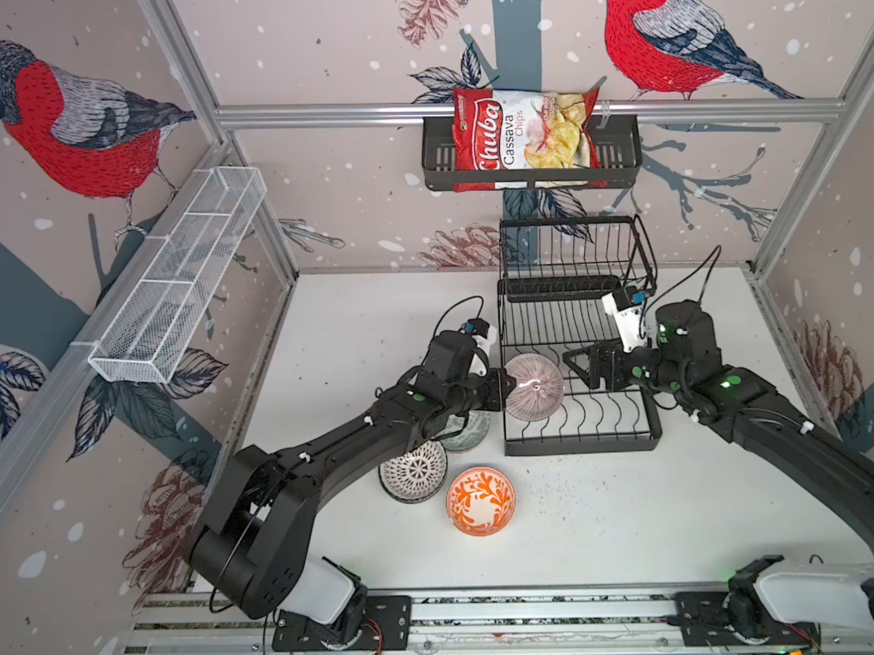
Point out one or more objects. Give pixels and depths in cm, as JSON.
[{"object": "orange floral bowl", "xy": [481, 503], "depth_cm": 86.1}, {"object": "red cassava chips bag", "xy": [494, 130], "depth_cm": 88.3}, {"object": "aluminium mounting rail", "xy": [154, 626], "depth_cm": 75.8}]
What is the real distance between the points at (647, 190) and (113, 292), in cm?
101.0
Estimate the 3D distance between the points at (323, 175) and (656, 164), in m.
0.723
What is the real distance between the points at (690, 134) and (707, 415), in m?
0.663
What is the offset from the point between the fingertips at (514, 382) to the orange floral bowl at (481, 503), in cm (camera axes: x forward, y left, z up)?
-0.9, 5.8, -20.9
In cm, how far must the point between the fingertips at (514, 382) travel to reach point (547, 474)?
18.4
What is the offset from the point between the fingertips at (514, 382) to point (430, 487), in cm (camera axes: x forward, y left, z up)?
-3.9, 14.2, -17.2
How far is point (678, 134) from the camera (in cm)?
102.6
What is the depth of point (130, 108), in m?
0.767
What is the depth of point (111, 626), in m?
0.747
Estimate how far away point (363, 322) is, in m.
1.147
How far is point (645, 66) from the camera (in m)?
0.910
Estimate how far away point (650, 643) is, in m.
0.738
